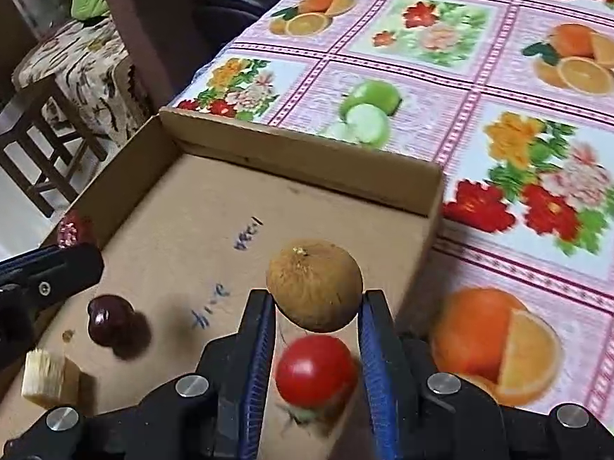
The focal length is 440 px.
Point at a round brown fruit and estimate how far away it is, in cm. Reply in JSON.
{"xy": [315, 284], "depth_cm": 10.9}
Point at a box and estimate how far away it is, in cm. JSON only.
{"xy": [194, 207], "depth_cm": 26.9}
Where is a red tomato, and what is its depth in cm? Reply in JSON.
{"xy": [315, 373], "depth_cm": 15.7}
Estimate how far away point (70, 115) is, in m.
1.644
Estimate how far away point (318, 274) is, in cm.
11.0
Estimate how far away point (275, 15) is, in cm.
41.1
